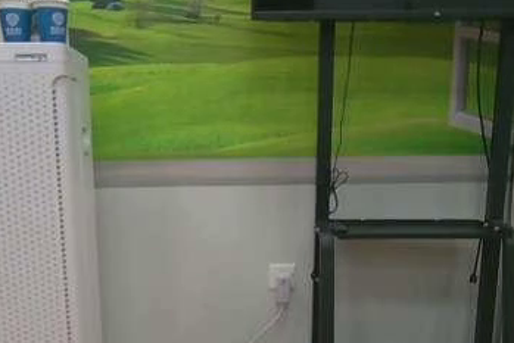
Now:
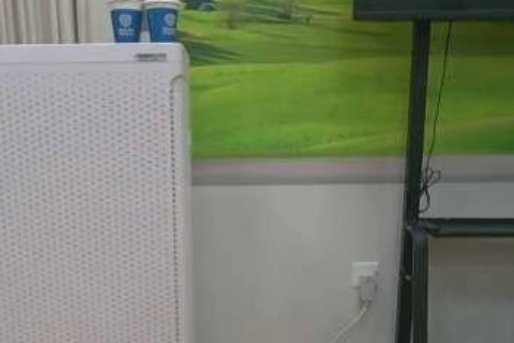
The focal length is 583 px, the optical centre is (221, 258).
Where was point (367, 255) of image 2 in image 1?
[283, 257]
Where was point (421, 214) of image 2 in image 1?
[331, 215]
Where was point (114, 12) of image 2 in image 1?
[1, 11]
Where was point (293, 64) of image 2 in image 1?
[203, 64]
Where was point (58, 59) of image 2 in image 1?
out of view
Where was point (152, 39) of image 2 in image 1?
[41, 38]
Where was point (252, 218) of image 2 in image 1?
[166, 220]
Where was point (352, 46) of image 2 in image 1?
[262, 46]
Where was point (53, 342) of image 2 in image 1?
out of view
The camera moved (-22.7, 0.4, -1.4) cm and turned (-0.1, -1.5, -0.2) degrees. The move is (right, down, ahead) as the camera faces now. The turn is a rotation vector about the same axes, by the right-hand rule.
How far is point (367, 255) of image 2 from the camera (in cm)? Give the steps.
Same point in image 1: (283, 257)
Lens distortion: small
Corrected for the turn = (283, 257) rotated by (0.1, 1.5, 0.2) degrees = (298, 256)
Disparity in x = 298 − 367 = -69 px
Pixels from centre = 298 − 221 = 77 px
Depth = (focal length × move right − pixels from centre × move ahead) / disparity = (583 × (-22.7) − 77 × (-1.4)) / (-69) = (-13234.1 − (-107.8)) / (-69) = -13126.3 / (-69) = 190.2 cm
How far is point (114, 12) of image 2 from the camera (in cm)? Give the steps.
Same point in image 1: (1, 11)
Lens distortion: small
Corrected for the turn = (1, 11) rotated by (0.1, 1.5, 0.2) degrees = (19, 11)
Disparity in x = 19 − 114 = -95 px
Pixels from centre = 19 − 221 = -202 px
Depth = (focal length × move right − pixels from centre × move ahead) / disparity = (583 × (-22.7) − (-202) × (-1.4)) / (-95) = (-13234.1 − 282.8) / (-95) = -13516.9 / (-95) = 142.3 cm
